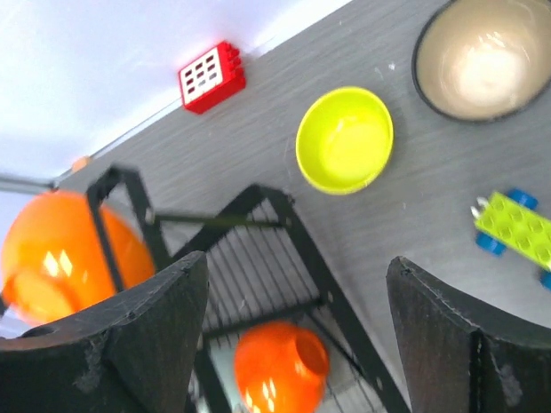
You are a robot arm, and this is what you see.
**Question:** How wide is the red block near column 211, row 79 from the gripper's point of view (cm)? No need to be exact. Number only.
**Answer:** 7

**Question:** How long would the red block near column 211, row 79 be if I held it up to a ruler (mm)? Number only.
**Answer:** 105

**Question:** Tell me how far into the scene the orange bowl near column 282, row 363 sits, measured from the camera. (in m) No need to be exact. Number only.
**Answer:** 0.37

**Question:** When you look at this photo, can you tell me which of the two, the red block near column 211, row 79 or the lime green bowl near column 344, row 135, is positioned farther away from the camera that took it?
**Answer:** red block

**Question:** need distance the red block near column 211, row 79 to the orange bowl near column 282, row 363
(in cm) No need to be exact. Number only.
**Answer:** 40

